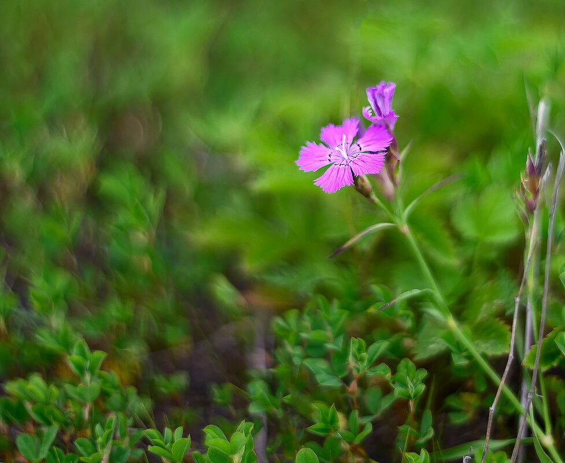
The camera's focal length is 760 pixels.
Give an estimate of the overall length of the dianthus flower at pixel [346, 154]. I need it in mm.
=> Somewhere around 27 mm.
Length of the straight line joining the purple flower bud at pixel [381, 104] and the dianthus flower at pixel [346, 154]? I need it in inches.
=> Approximately 0.7 in.
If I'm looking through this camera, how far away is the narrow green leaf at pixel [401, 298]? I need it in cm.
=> Somewhere near 20.4 cm.
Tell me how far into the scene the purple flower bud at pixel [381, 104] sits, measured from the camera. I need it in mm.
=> Its depth is about 213 mm.
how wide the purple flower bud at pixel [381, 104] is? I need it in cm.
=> Around 0.8 cm, I'd say.
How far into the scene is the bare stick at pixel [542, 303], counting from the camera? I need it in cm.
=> About 20.1 cm from the camera.
